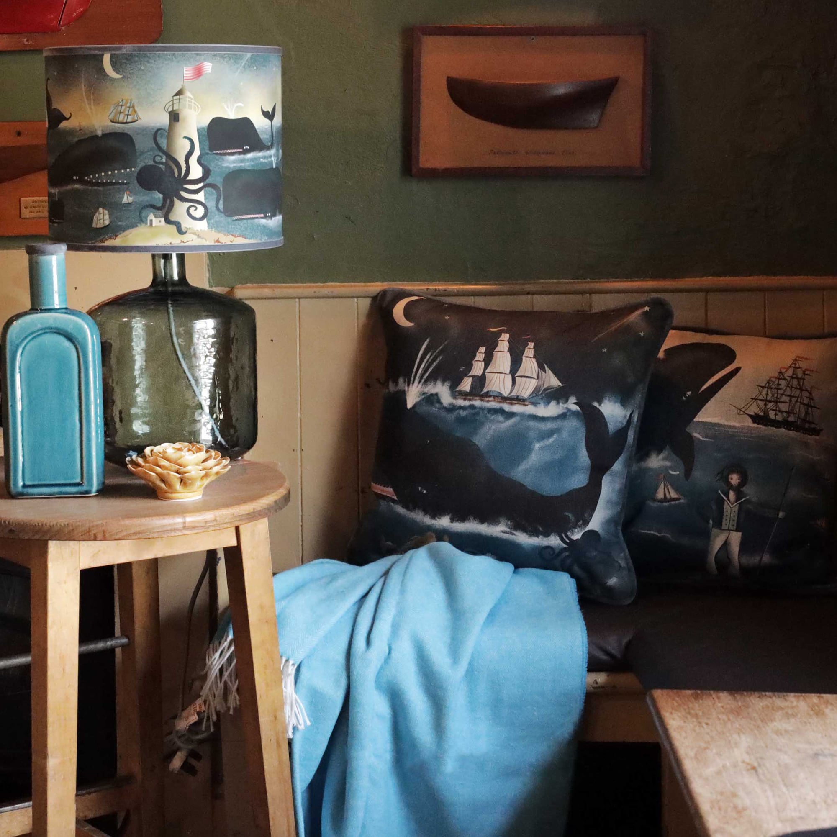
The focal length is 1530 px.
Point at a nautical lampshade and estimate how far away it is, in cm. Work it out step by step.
Position in the image: (165, 146)
Opposite edges: (47, 141), (280, 151)
Size in pixels = √((280 − 47)² + (151 − 141)²) = 233 px
Actual size ≈ 32.5 cm
Distance from the camera = focal length × actual size / size in pixels = 1530 × 32.5 / 233 = 213.4 cm
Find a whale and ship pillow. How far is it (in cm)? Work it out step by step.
Position in the image: (510, 432)
Opposite edges: (375, 458), (638, 415)
Size in pixels = √((638 − 375)² + (458 − 415)²) = 266 px
Actual size ≈ 43.0 cm
Distance from the camera = focal length × actual size / size in pixels = 1530 × 43.0 / 266 = 247.3 cm
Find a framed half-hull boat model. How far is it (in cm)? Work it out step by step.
Position in the image: (530, 99)
Opposite edges: (413, 99), (649, 101)
Size in pixels = √((649 − 413)² + (101 − 99)²) = 236 px
Actual size ≈ 41.3 cm
Distance from the camera = focal length × actual size / size in pixels = 1530 × 41.3 / 236 = 267.7 cm
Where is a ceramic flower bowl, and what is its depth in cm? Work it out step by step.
Position in the image: (178, 468)
Opposite edges: (128, 468), (228, 468)
Size in pixels = 228 − 128 = 100 px
Actual size ≈ 13.7 cm
Distance from the camera = focal length × actual size / size in pixels = 1530 × 13.7 / 100 = 209.6 cm
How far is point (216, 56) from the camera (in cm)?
213.1
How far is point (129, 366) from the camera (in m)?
2.261
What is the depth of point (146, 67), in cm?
210.4
